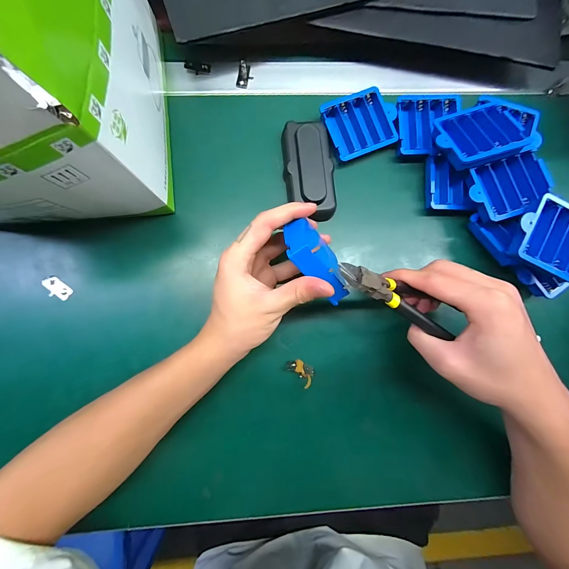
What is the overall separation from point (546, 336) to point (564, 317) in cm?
2.7

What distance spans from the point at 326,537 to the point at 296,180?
44.0cm

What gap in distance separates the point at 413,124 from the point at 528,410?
0.951 feet

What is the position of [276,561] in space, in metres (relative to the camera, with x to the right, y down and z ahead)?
(-0.009, 0.323, 0.308)

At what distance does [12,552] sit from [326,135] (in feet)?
1.35

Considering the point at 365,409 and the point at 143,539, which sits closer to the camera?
the point at 365,409

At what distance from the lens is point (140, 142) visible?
8.27 inches

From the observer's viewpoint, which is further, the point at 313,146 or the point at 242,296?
the point at 313,146

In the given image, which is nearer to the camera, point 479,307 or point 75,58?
point 75,58

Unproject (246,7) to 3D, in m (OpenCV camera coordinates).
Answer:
(-0.037, -0.272, 0.259)

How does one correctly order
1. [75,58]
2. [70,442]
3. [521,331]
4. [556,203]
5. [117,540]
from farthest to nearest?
[117,540], [556,203], [70,442], [521,331], [75,58]

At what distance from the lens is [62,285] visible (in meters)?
0.27

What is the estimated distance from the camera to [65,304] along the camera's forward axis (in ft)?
0.87

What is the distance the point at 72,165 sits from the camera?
16.8cm

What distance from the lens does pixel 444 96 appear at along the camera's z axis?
0.29 metres

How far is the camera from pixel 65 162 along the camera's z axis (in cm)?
16.4

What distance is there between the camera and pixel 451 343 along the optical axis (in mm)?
200

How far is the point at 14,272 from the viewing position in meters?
0.27

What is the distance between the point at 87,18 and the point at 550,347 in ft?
1.64

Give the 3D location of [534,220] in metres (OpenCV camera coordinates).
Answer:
(0.229, -0.059, 0.242)

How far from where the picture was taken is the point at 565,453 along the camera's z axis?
187mm

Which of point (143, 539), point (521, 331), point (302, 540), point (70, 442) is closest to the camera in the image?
point (521, 331)

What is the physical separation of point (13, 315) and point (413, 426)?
1.357ft
